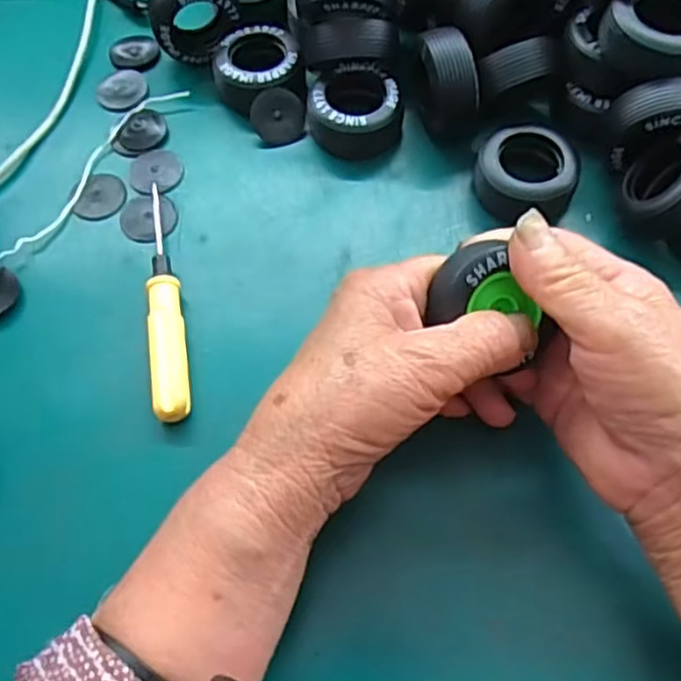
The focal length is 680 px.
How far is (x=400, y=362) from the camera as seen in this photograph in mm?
221

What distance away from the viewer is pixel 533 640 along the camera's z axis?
0.830 ft

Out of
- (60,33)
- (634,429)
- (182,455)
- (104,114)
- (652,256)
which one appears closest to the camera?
(634,429)

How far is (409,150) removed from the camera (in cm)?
36.3

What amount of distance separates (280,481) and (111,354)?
0.133 meters

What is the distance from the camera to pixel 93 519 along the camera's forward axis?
28.2 centimetres

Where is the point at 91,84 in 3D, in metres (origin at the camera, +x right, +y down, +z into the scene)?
(-0.141, -0.145, 0.385)

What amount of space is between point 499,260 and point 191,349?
147 millimetres

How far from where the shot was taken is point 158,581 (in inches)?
8.25

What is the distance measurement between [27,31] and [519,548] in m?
0.413

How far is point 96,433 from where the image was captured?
0.297m

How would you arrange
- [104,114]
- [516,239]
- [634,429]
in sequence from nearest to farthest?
1. [634,429]
2. [516,239]
3. [104,114]

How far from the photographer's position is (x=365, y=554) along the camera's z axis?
264 mm

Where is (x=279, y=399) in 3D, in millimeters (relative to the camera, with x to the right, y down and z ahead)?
(-20, 20, 225)

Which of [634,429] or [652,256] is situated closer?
[634,429]

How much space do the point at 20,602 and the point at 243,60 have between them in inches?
11.13

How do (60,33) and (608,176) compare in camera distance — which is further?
(60,33)

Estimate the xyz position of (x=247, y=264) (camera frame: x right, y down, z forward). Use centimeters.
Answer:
(-4.5, -3.7, 33.1)

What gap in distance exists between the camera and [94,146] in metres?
0.368

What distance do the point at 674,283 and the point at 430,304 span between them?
5.75 inches

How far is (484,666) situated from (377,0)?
302 millimetres

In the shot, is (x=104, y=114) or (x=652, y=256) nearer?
(x=652, y=256)

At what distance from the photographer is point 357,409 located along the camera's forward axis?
0.216m
